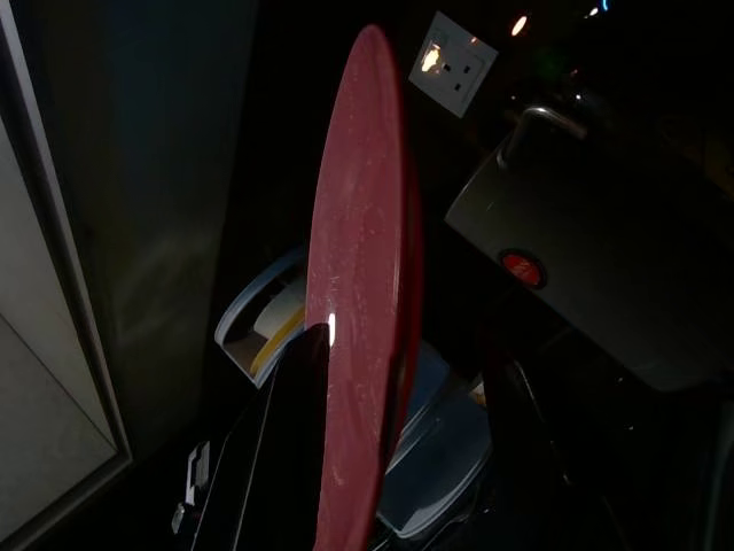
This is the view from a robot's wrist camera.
Q: Report the depth value at the spot at pixel column 726, row 342.
a) 1.143 metres
b) 0.332 metres
c) 0.616 metres
d) 0.179 metres
A: b
Q: Give the depth of the spot at pixel column 481, row 447 relative to the camera.
a) 0.585 metres
b) 0.378 metres
A: a
Q: I'm trying to figure out if the spot at pixel column 338, row 215 or the spot at pixel column 369, row 186 is closer to the camera. Which?
a) the spot at pixel column 369, row 186
b) the spot at pixel column 338, row 215
A: a
Q: Of the two, the spot at pixel column 56, row 232 and the spot at pixel column 530, row 229, which is closest to the camera?
a) the spot at pixel column 56, row 232
b) the spot at pixel column 530, row 229
A: b
Q: Looking at this photo, what's the depth of the spot at pixel column 427, row 505?
a) 2.841 metres
b) 0.940 metres
c) 0.541 metres
d) 1.634 metres
A: c
Q: how far apart the spot at pixel column 338, row 215 and the spot at pixel column 427, row 505
a) 0.446 metres
b) 0.799 metres
A: a
